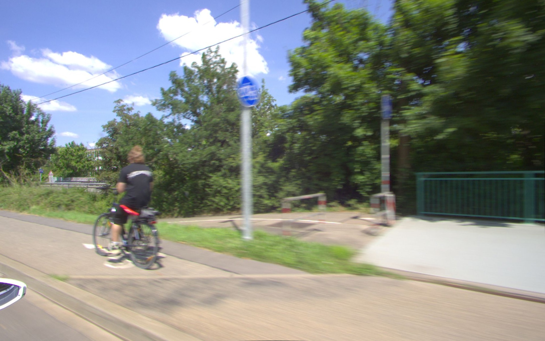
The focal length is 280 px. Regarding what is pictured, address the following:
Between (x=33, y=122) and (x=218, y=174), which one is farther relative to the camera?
(x=33, y=122)

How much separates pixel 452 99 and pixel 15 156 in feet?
69.7

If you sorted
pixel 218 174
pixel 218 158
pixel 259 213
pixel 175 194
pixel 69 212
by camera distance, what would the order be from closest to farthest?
pixel 69 212 < pixel 259 213 < pixel 218 174 < pixel 218 158 < pixel 175 194

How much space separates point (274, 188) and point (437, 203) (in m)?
6.16

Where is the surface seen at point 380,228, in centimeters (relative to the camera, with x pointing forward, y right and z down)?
(717, 277, 130)

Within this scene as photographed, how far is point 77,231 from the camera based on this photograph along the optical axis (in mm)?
6736

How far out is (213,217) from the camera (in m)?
13.0

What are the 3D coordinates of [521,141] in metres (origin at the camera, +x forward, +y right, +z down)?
(10.01, 8.92, -1.16)

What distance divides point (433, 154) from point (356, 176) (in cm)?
260

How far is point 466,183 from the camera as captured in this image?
8699mm

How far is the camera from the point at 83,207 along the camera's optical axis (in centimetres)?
1133

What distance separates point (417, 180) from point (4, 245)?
1073 centimetres

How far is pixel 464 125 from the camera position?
7.88 metres

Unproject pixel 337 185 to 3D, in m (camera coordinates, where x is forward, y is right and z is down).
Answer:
(10.61, 2.46, 0.34)

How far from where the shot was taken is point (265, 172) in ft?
40.5

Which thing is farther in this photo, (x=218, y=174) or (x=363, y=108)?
(x=218, y=174)

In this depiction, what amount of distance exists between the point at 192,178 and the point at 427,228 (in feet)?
43.0

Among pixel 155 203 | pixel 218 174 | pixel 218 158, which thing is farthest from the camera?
pixel 218 158

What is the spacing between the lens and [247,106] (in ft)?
18.8

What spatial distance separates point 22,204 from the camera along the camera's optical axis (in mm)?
10673

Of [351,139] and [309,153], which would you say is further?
[351,139]

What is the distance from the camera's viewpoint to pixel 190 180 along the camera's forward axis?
52.2ft

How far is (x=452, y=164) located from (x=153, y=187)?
8.93m
